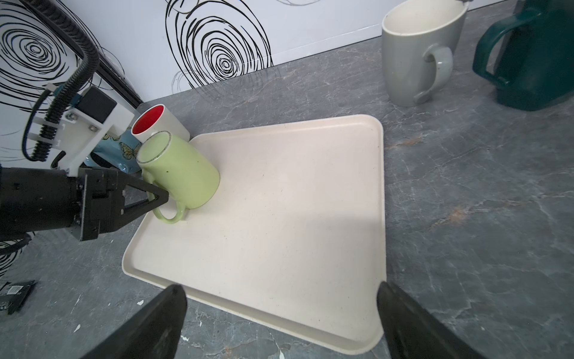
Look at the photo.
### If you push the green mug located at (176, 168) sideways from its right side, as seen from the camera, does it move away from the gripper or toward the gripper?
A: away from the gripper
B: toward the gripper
A

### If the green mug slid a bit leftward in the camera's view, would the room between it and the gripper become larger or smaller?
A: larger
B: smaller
A

